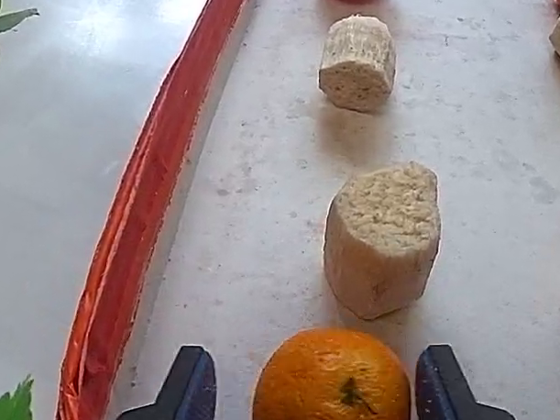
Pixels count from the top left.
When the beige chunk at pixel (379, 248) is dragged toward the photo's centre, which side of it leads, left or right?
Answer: left
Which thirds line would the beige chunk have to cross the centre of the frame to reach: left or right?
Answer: left
